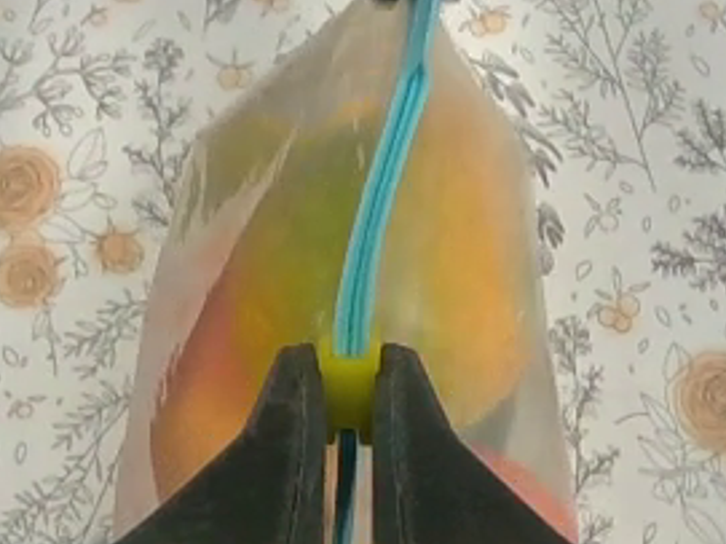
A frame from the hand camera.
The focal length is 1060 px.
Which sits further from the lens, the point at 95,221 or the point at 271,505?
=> the point at 95,221
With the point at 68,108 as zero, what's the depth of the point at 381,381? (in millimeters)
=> -333 millimeters
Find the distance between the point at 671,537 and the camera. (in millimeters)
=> 391 millimeters
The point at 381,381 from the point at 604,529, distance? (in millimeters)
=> 290 millimeters
